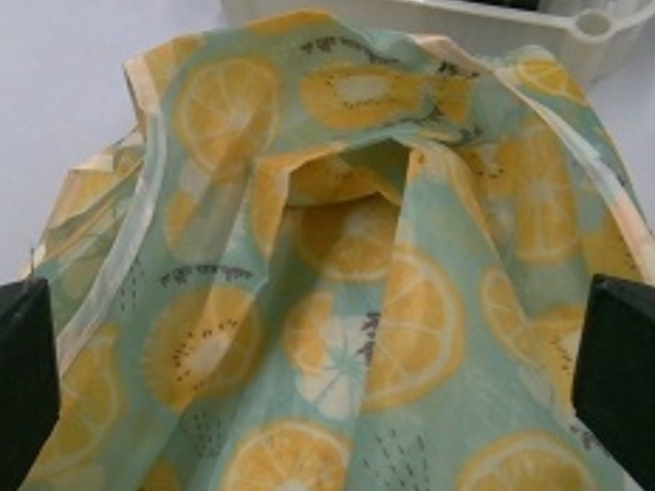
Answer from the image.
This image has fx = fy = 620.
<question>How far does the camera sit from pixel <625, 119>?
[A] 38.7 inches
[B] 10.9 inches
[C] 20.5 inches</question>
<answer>B</answer>
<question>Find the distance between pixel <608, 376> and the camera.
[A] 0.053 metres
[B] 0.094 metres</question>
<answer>B</answer>
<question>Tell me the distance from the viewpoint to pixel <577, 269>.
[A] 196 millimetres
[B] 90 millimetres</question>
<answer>A</answer>
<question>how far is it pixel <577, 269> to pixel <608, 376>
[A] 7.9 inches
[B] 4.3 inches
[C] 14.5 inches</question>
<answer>B</answer>
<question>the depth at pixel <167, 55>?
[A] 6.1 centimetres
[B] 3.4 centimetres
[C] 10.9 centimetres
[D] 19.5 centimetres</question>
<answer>D</answer>
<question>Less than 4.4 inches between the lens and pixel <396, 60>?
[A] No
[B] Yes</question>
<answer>A</answer>
